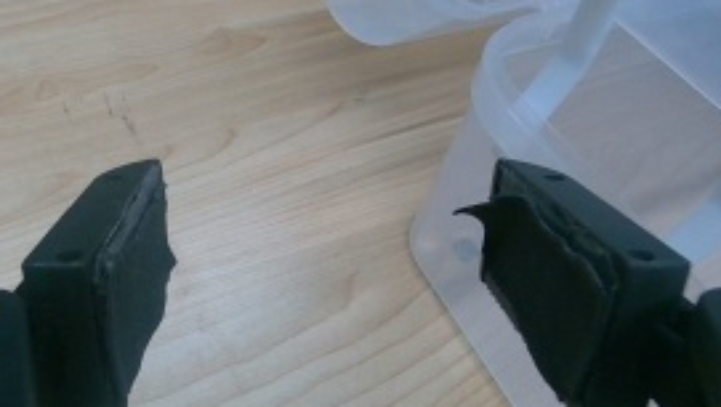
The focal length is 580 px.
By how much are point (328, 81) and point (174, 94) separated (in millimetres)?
86

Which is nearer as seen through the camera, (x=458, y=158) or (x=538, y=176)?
(x=538, y=176)

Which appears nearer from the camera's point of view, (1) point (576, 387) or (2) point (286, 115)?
(1) point (576, 387)

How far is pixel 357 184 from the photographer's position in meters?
0.287

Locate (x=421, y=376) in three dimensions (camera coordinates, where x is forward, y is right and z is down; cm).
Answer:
(23.5, 2.4, 6.9)

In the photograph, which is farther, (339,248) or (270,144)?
(270,144)

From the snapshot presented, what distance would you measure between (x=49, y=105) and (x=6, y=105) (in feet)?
0.066

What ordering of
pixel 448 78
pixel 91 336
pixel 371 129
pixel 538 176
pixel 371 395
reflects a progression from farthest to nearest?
pixel 448 78, pixel 371 129, pixel 371 395, pixel 538 176, pixel 91 336

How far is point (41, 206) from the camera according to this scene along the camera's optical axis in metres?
0.238

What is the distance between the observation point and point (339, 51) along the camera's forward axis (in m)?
0.344

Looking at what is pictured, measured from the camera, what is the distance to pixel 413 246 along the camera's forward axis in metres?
0.264

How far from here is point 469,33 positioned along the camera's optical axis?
38.3cm

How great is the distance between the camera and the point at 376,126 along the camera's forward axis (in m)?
0.313

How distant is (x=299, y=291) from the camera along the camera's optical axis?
244 mm

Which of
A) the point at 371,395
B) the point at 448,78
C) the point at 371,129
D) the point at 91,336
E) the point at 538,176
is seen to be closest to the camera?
the point at 91,336

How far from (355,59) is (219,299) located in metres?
0.174

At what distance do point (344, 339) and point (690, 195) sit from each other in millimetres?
212

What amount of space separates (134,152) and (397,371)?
0.157 m

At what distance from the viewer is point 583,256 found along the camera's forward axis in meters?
0.085

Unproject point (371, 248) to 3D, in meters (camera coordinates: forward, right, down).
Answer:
(0.266, 0.004, 0.021)

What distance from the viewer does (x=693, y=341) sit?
7.4 cm

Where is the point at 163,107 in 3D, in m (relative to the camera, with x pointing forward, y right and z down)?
(0.288, -0.102, -0.049)

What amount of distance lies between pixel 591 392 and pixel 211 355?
0.165m
